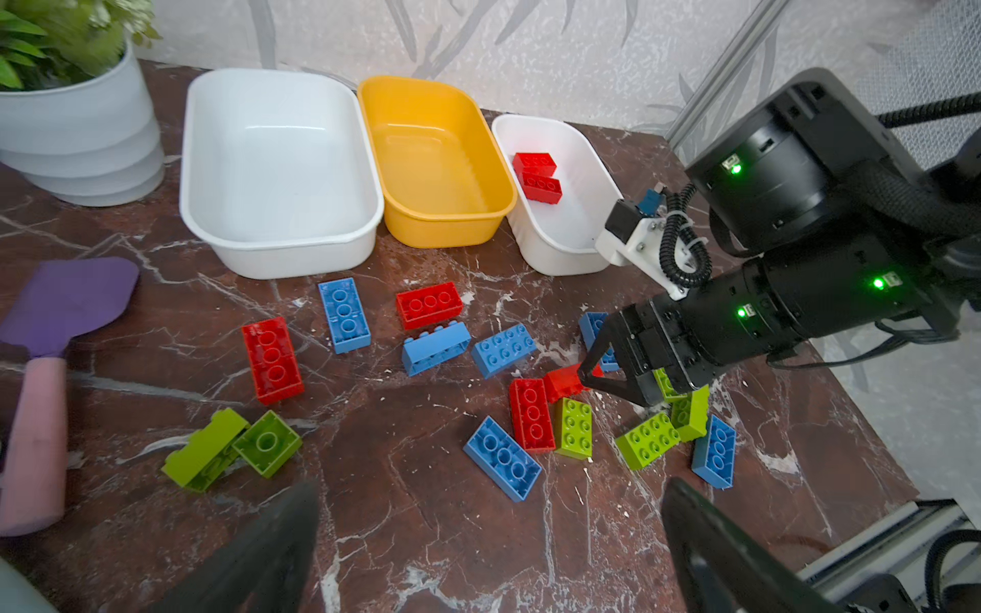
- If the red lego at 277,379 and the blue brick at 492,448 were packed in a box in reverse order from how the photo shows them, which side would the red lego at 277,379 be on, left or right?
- right
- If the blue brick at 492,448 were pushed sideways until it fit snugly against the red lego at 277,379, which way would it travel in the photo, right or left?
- left
